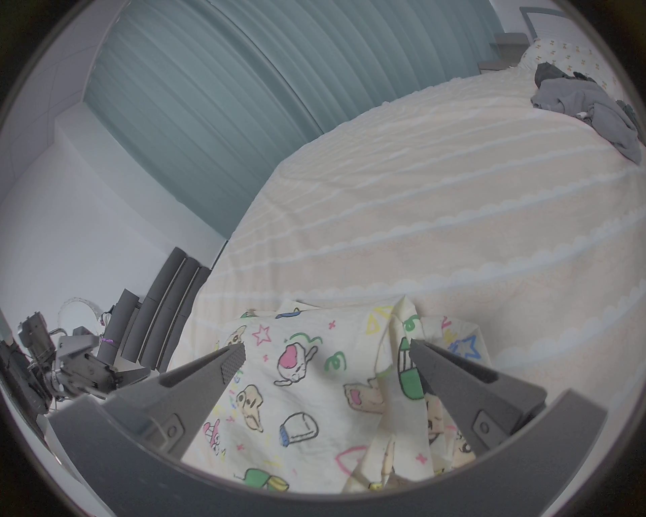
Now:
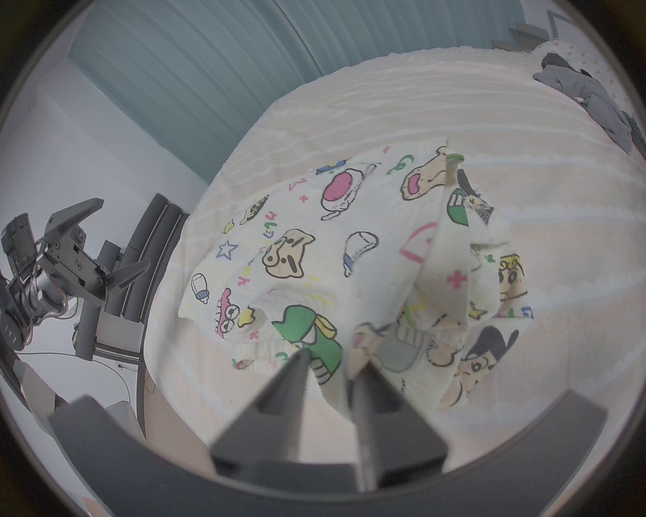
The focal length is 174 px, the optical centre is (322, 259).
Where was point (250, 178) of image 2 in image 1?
[251, 267]
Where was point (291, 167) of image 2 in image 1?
[285, 266]
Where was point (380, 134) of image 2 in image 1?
[372, 233]
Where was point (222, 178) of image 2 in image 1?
[229, 254]
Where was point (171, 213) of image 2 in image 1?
[189, 266]
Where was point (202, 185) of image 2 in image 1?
[219, 239]
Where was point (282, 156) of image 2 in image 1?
[279, 247]
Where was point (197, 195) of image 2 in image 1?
[214, 249]
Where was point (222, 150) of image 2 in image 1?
[236, 207]
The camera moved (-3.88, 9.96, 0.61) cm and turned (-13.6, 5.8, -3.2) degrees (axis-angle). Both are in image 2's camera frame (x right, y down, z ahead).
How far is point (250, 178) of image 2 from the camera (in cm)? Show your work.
In image 1: (251, 267)
Lens distortion: too large to triangulate
Depth by eye ~ 35.4 cm
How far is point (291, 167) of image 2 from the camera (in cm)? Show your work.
In image 1: (285, 266)
Lens distortion: too large to triangulate
Depth by eye ~ 28.7 cm
